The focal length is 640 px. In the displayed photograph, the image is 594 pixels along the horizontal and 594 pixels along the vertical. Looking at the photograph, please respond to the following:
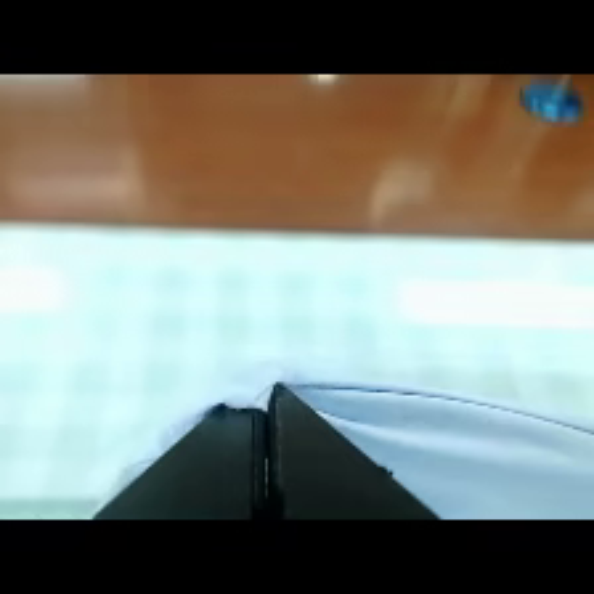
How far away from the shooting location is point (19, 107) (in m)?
0.928

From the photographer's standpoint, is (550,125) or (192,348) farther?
(550,125)

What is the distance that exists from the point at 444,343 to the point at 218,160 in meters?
0.402

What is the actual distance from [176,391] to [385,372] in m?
0.234

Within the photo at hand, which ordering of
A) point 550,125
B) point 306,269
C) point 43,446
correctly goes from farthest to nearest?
point 550,125 → point 306,269 → point 43,446

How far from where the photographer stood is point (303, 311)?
29.95 inches

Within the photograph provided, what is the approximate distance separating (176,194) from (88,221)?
12.0 centimetres

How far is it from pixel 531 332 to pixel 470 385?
11.5 centimetres

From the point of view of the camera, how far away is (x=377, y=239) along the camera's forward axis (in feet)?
2.740

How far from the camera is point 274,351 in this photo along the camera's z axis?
72.4cm

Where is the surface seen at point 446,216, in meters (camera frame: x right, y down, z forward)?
(0.232, -0.125, 0.869)

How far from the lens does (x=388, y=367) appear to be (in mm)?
723

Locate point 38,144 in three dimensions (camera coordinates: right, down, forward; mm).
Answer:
(-331, -227, 885)

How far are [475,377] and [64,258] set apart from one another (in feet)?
1.662

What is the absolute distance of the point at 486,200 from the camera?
89.2cm

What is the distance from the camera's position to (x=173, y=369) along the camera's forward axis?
0.700 metres

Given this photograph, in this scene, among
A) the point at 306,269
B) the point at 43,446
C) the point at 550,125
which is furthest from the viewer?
the point at 550,125

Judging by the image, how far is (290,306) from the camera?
76.3 centimetres

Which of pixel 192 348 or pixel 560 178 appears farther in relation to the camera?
pixel 560 178

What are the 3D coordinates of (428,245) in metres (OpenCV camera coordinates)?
(0.199, -0.082, 0.837)

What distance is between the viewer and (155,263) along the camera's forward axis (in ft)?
2.567

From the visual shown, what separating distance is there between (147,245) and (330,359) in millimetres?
271
